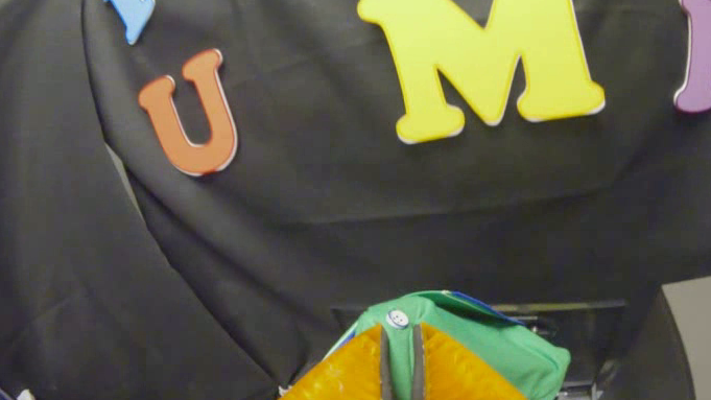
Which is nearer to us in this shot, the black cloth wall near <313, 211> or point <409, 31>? Point <409, 31>
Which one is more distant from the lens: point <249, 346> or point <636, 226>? Point <249, 346>
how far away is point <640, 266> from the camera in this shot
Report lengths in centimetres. 56 cm
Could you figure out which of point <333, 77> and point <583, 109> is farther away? Point <333, 77>
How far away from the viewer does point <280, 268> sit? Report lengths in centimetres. 84 cm
